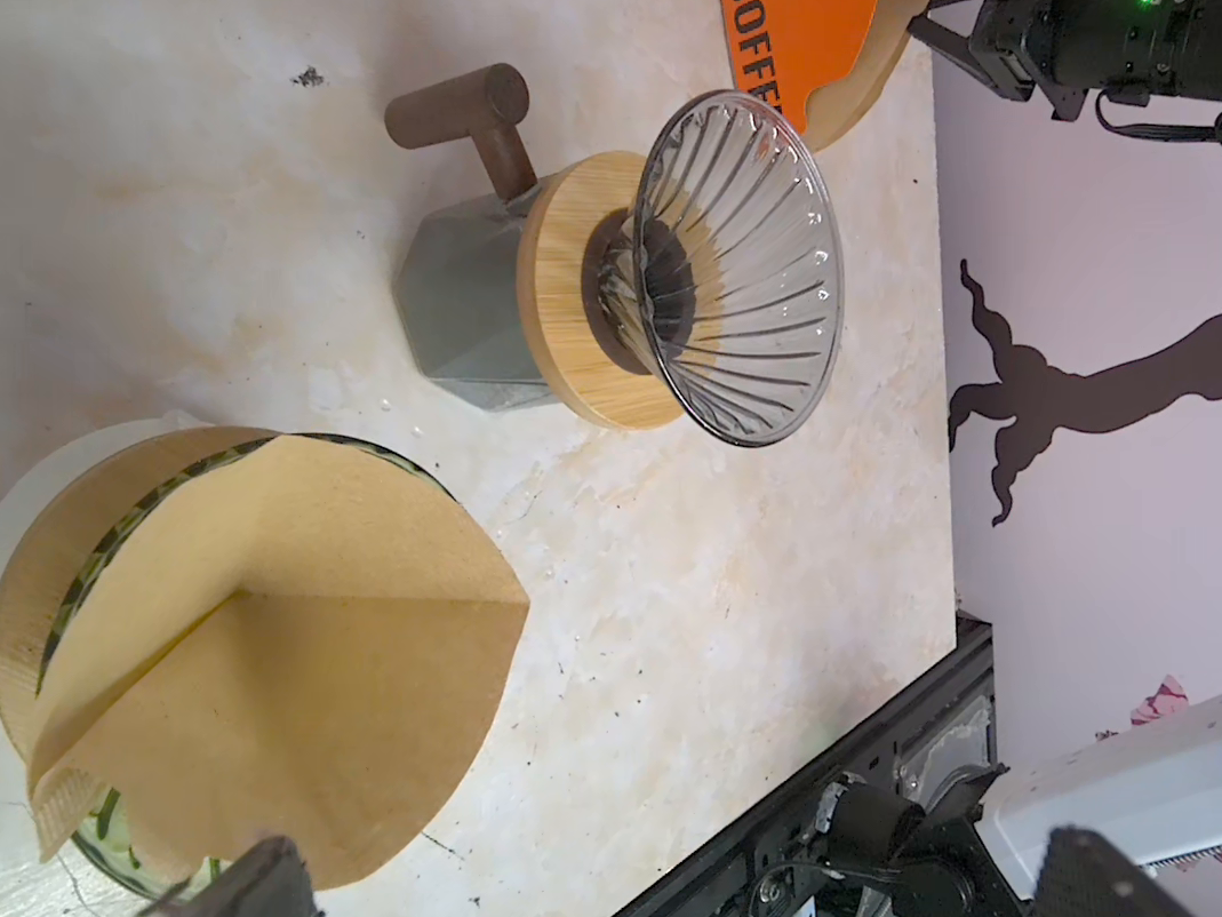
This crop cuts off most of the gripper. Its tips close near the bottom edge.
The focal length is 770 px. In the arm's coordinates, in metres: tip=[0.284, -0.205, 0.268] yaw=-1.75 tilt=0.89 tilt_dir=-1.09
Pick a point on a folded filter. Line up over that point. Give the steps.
Folded filter: at (300, 651)
Spot straight below the gripper: (253, 670)
Error right in the picture ≈ 0.012 m
Error up in the picture ≈ 0.002 m
Picture right, in the arm's axes = (cos(yaw), sin(yaw)) = (cos(-1.75), sin(-1.75)) = (-0.178, -0.984)
Picture up, in the arm's axes = (-sin(yaw), cos(yaw)) = (0.984, -0.178)
Move = error right * picture right + error up * picture up = 0.012 * (-0.178, -0.984) + 0.002 * (0.984, -0.178) = (0.000, -0.012) m
Goal = tip + move = (0.284, -0.205) + (0.000, -0.012) = (0.284, -0.217) m
Distance to move = sqrt(0.000^2 + (-0.012)^2) = 0.012 m
Lined up already (within 0.02 m)? 0.012 < 0.02, so yes
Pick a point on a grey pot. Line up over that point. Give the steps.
Grey pot: at (464, 295)
Spot straight below the gripper: (253, 670)
Error right in the picture ≈ 0.090 m
Error up in the picture ≈ 0.115 m
Picture right, in the arm's axes = (cos(yaw), sin(yaw)) = (cos(-1.75), sin(-1.75)) = (-0.178, -0.984)
Picture up, in the arm's axes = (-sin(yaw), cos(yaw)) = (0.984, -0.178)
Move = error right * picture right + error up * picture up = 0.090 * (-0.178, -0.984) + 0.115 * (0.984, -0.178) = (0.097, -0.109) m
Goal = tip + move = (0.284, -0.205) + (0.097, -0.109) = (0.381, -0.314) m
Distance to move = sqrt(0.097^2 + (-0.109)^2) = 0.146 m
Lined up already (within 0.02 m)? 0.146 >= 0.02, so no
